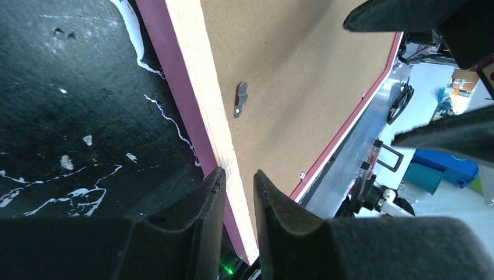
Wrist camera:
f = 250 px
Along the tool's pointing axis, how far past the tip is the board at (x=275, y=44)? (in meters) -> 0.079 m
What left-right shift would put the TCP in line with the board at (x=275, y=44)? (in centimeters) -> Right: 2.5 cm
